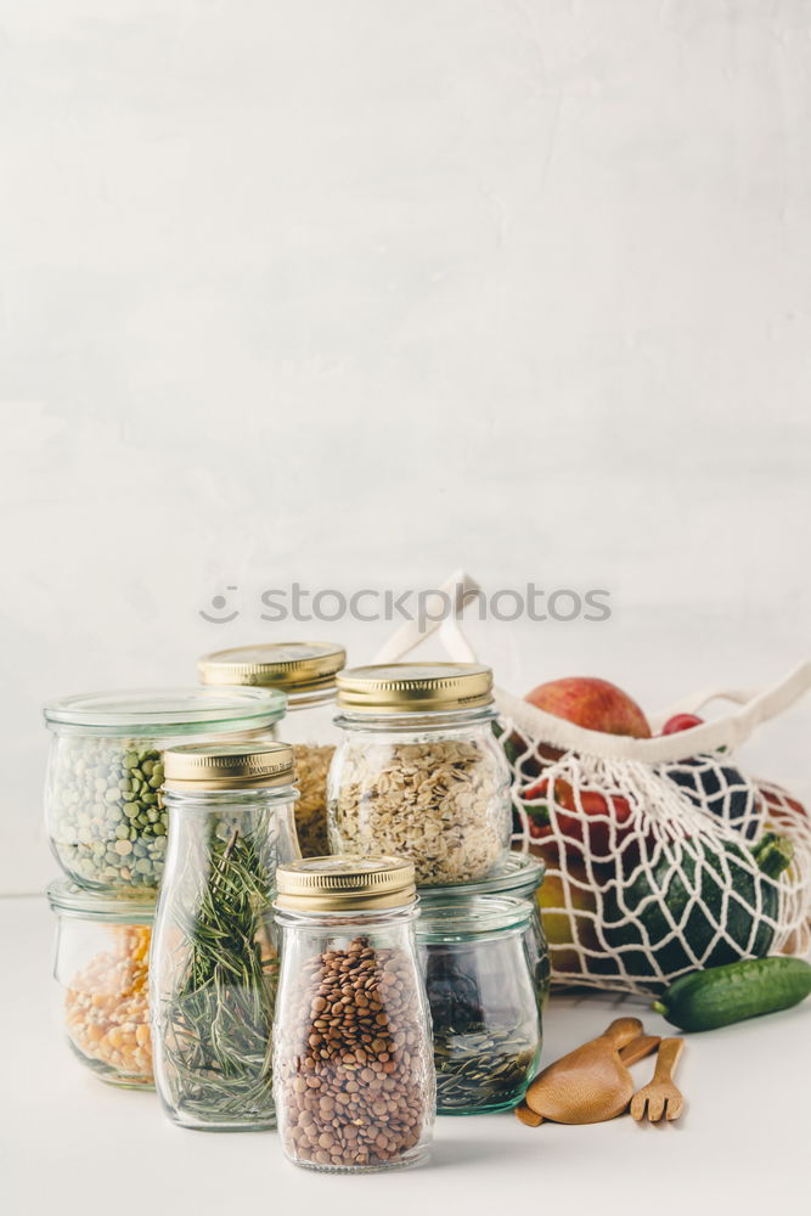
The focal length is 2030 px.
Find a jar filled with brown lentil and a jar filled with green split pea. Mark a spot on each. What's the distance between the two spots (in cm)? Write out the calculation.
Jar filled with brown lentil: at (352, 1017), depth ≈ 77.1 cm
Jar filled with green split pea: at (133, 773), depth ≈ 85.2 cm
Gap across the image ≈ 12.7 cm
Depth gap = 85.2 − 77.1 = 8.1 cm
Straight-line distance = √(gap across the image² + depth gap²) = √(12.7² + 8.1²) = 15.1 cm
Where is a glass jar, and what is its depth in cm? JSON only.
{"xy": [220, 933], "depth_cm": 81.6}
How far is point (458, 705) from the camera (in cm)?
84.9
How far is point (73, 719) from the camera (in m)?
0.861
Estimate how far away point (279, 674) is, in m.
0.941
